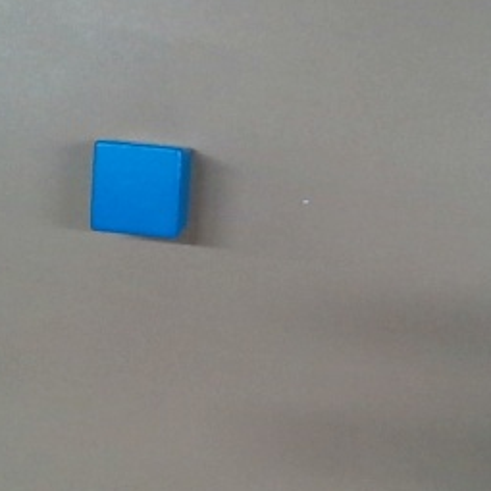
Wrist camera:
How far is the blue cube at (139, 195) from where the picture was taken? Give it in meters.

Approx. 0.412 m.

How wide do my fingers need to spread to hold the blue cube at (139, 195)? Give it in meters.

Approx. 0.052 m.

